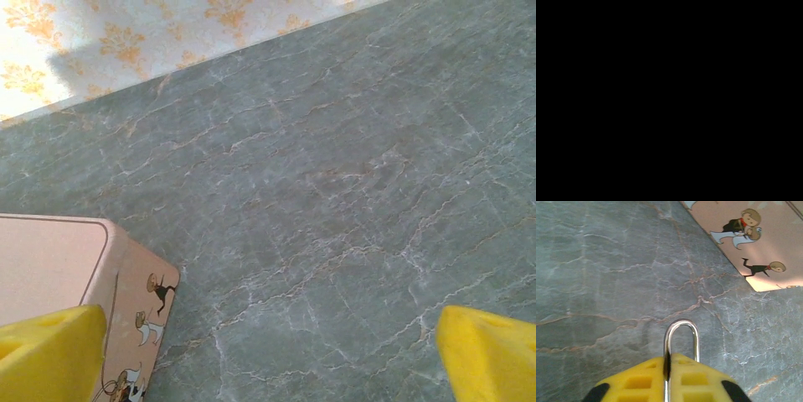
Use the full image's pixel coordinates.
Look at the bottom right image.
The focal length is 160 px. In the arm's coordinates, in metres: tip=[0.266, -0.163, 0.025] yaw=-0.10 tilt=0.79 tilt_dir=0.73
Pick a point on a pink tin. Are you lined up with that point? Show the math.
Pink tin: at (753, 239)
Going straight down, the gripper lands at: (656, 357)
Offset right in the picture ≈ 0.062 m
Offset up in the picture ≈ 0.082 m
Picture right, in the arm's axes = (cos(yaw), sin(yaw)) = (cos(-0.10), sin(-0.10)) = (0.995, -0.100)
Picture up, in the arm's axes = (-sin(yaw), cos(yaw)) = (0.100, 0.995)
Move = offset right · picture right + offset up · picture up = 0.062 · (0.995, -0.100) + 0.082 · (0.100, 0.995) = (0.070, 0.075) m
New position = tip + move = (0.266, -0.163) + (0.070, 0.075) = (0.336, -0.088) m
Distance to move = √(0.070² + 0.075²) = 0.103 m
Lined up (within 0.02 m)? 0.103 ≥ 0.02, so no
